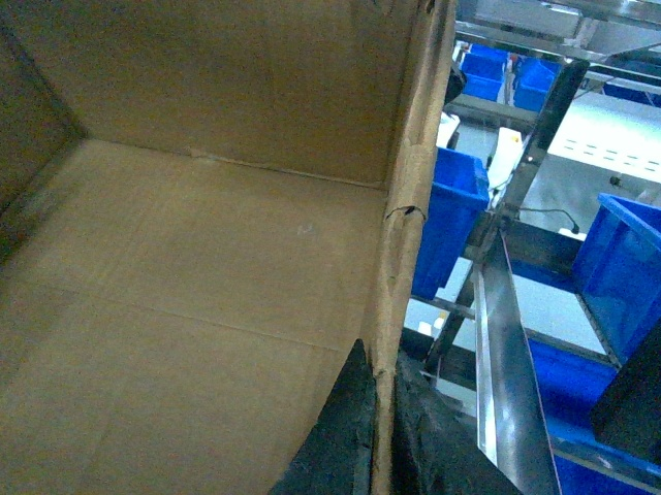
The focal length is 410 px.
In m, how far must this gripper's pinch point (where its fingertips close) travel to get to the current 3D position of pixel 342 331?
0.179

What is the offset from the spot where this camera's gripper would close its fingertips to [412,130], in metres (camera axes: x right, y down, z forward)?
(0.013, -0.060, 0.020)

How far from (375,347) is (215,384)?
19.8 cm

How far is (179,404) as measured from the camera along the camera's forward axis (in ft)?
0.814

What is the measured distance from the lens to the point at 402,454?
75 mm

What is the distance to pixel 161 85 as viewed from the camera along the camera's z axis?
1.003ft

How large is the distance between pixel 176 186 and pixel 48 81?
0.125 m

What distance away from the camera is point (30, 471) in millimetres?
228

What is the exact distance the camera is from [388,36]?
0.781ft

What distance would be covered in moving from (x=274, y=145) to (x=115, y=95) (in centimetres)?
13.1

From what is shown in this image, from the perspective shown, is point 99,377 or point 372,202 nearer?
point 99,377

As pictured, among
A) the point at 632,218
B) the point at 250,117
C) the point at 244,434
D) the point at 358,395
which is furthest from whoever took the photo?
the point at 632,218

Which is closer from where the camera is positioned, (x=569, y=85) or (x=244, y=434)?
(x=244, y=434)

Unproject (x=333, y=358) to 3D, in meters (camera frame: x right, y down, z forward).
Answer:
(-0.003, 0.066, 0.267)

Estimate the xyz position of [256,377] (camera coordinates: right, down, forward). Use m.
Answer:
(-0.051, 0.076, 0.259)

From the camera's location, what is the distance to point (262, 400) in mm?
250

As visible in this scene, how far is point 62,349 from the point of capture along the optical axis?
0.267 meters

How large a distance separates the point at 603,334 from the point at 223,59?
0.772 m

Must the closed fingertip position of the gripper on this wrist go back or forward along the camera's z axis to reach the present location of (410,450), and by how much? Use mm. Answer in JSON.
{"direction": "back", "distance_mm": 31}

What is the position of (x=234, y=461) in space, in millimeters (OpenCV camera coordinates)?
(-58, 116, 231)

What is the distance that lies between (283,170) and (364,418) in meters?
0.306

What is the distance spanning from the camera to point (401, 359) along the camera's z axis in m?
0.085

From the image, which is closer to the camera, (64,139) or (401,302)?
(401,302)

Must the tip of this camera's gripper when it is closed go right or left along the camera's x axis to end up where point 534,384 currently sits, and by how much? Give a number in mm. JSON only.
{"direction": "right", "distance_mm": 179}

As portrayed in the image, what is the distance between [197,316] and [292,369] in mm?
77

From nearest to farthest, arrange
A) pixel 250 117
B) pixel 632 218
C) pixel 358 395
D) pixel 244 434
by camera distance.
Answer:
pixel 358 395 < pixel 244 434 < pixel 250 117 < pixel 632 218

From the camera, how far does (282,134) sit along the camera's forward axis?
0.322m
